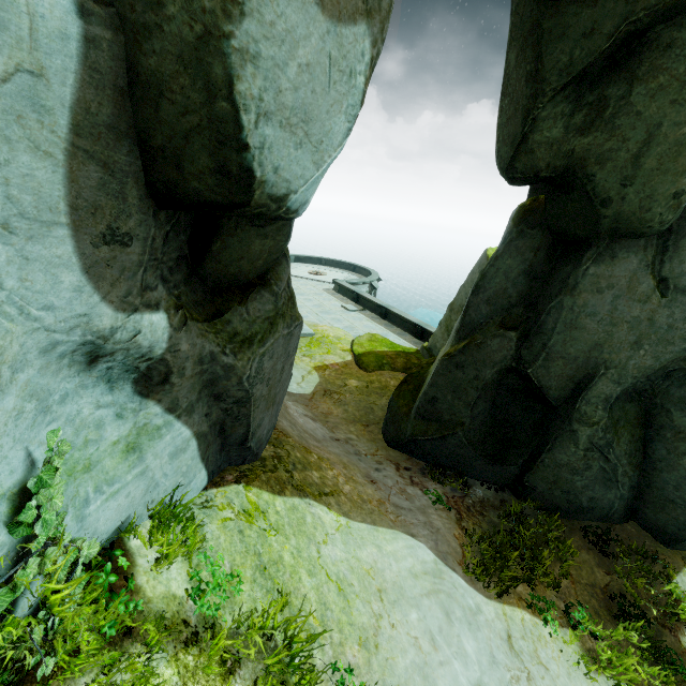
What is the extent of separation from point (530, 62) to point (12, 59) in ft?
21.7

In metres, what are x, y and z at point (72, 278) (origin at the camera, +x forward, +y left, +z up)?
(2.17, 1.71, 0.41)

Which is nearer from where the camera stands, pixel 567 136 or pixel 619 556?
pixel 567 136

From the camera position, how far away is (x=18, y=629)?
6.50 feet

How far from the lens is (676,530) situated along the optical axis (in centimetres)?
699

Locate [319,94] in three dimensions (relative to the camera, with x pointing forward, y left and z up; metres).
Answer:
(2.26, 0.15, 1.64)

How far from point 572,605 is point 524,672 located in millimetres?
2064

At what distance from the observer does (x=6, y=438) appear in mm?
2123

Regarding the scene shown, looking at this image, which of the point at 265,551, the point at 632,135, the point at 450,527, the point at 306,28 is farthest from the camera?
the point at 450,527

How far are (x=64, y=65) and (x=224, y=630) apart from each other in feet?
13.8

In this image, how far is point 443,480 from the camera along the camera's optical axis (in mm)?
8266

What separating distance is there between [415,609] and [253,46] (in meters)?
6.38

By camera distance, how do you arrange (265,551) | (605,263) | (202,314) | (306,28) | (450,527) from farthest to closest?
1. (450,527)
2. (605,263)
3. (265,551)
4. (202,314)
5. (306,28)

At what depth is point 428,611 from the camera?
4984 mm

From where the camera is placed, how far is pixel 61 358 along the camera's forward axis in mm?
2387

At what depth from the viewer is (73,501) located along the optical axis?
251cm

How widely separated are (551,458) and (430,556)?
11.7 ft

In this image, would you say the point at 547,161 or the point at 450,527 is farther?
the point at 450,527

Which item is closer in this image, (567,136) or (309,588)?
(309,588)

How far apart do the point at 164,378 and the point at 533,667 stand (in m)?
6.75

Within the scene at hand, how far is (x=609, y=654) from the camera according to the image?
559 cm

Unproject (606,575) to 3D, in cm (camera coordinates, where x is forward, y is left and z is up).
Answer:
(688, -527, -465)

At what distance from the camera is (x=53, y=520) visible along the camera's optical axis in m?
2.27
